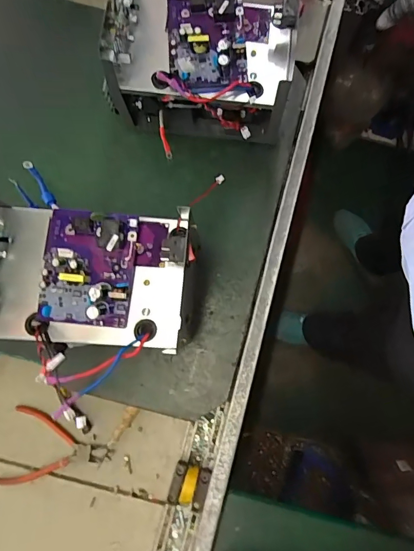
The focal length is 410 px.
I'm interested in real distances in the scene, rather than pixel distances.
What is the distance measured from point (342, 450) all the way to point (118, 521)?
791 millimetres

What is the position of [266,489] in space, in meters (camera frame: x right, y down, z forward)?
(0.178, 0.603, 1.223)

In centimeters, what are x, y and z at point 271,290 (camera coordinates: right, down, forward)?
(9.9, 1.9, 60.7)

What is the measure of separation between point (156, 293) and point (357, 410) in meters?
1.022

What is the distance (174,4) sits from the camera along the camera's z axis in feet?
1.650

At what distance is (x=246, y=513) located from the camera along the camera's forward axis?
0.581 meters

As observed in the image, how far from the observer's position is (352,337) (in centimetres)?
106.8

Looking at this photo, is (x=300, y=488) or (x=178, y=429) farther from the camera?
(x=300, y=488)

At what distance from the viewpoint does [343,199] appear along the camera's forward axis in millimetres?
1340

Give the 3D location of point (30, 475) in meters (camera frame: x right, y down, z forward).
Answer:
(-0.257, 0.292, 0.677)

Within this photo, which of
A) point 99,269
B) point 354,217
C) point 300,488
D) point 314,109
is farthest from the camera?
point 354,217

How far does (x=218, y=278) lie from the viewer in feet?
2.002

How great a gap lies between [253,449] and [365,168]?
0.962 metres

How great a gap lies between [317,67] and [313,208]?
743 millimetres

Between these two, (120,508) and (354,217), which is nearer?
(120,508)

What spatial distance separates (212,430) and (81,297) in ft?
0.997

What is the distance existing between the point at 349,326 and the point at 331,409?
305mm

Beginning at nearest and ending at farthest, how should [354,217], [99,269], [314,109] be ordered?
[99,269] → [314,109] → [354,217]

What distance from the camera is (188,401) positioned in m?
0.585

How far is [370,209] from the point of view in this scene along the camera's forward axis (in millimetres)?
1334

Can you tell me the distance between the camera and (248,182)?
63.9 centimetres

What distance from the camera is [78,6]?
0.683m

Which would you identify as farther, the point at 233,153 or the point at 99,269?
the point at 233,153
